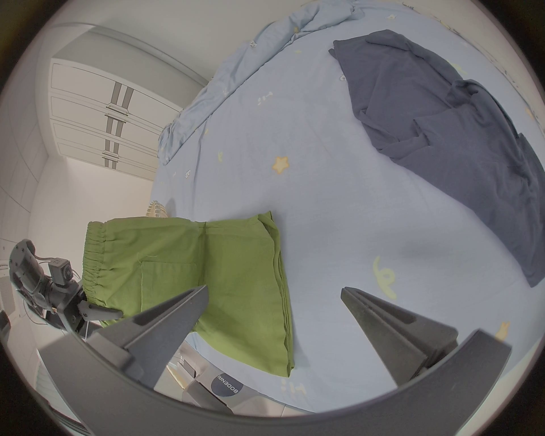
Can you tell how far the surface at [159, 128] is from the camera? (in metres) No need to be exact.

I'd say 1.09 metres.

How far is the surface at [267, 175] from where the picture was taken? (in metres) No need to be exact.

That's 0.27 metres.

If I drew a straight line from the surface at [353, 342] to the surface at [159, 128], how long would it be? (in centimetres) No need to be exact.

186 centimetres or so.

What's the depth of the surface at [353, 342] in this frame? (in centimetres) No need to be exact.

I'd estimate 13 centimetres.

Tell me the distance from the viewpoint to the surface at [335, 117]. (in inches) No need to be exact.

It's 8 inches away.

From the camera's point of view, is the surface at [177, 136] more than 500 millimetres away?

yes

